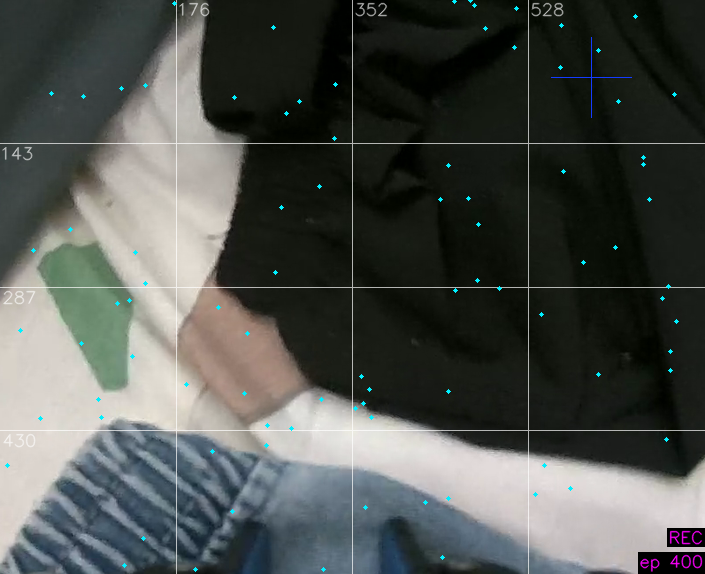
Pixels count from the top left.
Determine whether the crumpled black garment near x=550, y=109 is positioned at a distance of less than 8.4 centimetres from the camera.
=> no
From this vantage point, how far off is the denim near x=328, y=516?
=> about 13.5 centimetres
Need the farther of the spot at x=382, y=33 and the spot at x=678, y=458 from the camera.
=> the spot at x=382, y=33
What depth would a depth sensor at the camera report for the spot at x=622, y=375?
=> about 15.9 centimetres
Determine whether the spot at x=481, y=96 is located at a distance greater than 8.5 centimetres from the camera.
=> yes
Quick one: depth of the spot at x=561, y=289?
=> about 16.4 centimetres
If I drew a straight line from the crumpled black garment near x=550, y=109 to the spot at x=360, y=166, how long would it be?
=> about 5.5 centimetres
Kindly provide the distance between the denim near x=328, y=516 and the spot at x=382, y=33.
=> about 13.5 centimetres
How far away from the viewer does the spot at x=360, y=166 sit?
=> about 18.0 centimetres
